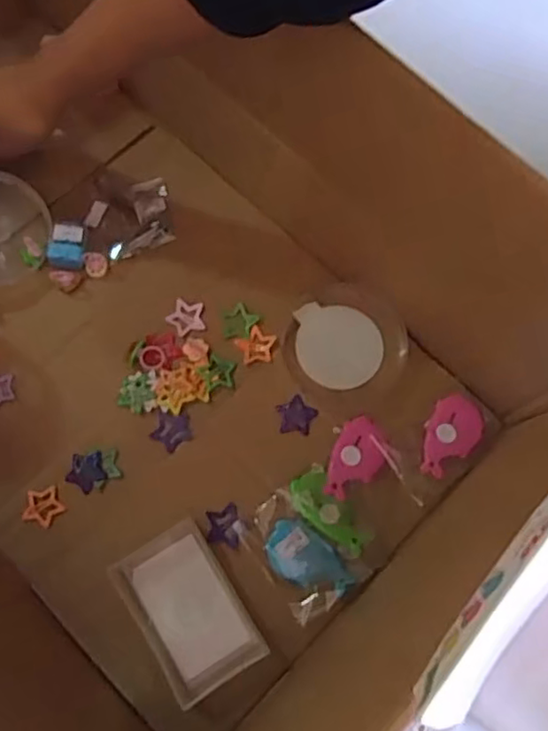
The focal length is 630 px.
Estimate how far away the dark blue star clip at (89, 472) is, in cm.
44.6
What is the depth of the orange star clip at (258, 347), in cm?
46.9
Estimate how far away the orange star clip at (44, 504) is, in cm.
43.9
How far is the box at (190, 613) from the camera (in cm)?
40.9
